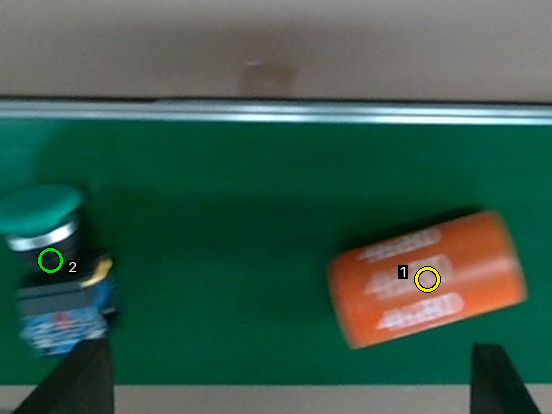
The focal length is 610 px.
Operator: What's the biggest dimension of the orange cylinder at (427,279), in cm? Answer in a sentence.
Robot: The actual length of the orange cylinder at (427,279) is close to 8.7 centimeters.
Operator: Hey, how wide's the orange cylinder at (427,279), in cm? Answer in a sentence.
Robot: The width across the orange cylinder at (427,279) works out to 4.5 centimeters.
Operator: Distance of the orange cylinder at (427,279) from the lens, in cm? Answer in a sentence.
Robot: In camera coordinates, the orange cylinder at (427,279) has a depth of 28.0 centimeters.
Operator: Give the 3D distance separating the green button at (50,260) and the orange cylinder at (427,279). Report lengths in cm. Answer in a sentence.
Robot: The vector from the green button at (50,260) to the orange cylinder at (427,279) has a length of 17.6 centimeters.
